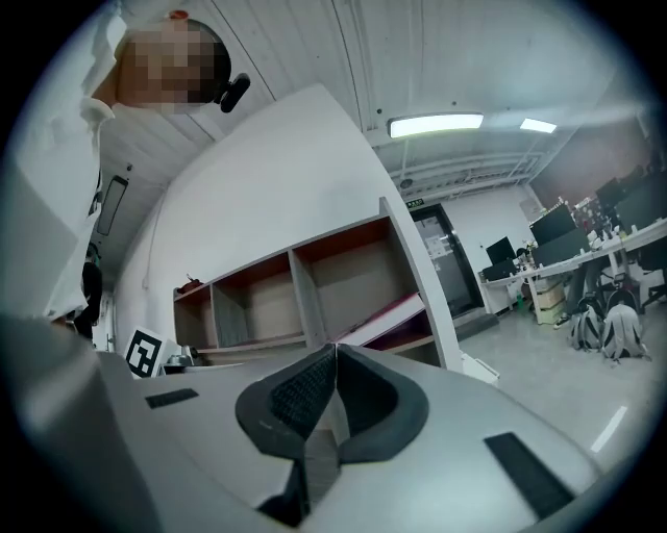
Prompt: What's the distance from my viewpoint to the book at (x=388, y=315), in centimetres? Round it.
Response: About 26 centimetres.

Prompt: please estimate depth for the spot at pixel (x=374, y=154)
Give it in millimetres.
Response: Estimated at 544 millimetres.

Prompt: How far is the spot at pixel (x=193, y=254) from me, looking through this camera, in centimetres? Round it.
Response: About 69 centimetres from the camera.

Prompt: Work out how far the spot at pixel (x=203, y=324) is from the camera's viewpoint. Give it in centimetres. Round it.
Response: I'd say 57 centimetres.

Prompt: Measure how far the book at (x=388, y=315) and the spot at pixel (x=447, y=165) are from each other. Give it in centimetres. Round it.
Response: About 300 centimetres, straight-line.

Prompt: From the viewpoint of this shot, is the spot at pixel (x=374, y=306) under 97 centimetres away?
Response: Yes

